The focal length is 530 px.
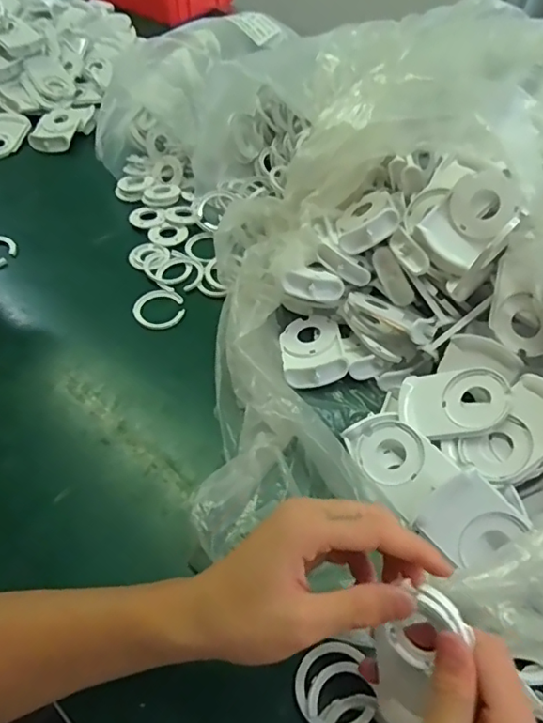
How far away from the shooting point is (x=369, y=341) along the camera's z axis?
48.5 cm

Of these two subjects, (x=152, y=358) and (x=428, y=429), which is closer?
(x=428, y=429)

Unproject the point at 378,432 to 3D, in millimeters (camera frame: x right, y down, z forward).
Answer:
(87, 58, 431)

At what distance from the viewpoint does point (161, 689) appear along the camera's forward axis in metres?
0.34

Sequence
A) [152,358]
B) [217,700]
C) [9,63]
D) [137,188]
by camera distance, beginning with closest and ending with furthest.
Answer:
[217,700], [152,358], [137,188], [9,63]

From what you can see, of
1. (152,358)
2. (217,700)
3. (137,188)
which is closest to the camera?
(217,700)

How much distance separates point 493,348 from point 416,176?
191 millimetres

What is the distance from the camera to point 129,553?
14.99 inches

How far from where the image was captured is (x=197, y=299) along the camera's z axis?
1.848 ft

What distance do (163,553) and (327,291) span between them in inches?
10.49

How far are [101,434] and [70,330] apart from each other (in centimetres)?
13.8

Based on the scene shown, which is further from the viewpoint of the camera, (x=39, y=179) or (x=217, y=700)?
(x=39, y=179)

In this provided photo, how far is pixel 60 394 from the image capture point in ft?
1.57

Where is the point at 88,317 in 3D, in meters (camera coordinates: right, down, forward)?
(-0.185, -0.044, 0.538)

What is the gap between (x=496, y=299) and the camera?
0.43 metres

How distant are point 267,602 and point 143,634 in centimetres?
7.3

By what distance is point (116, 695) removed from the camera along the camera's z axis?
329 mm

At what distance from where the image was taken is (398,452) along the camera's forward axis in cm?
42.5

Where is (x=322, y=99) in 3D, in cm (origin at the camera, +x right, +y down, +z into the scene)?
(5.1, -26.4, 53.3)

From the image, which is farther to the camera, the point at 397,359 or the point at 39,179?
the point at 39,179

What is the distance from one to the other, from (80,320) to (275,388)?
0.767 feet

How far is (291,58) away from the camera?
600 mm

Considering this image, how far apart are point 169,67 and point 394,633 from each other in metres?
0.67
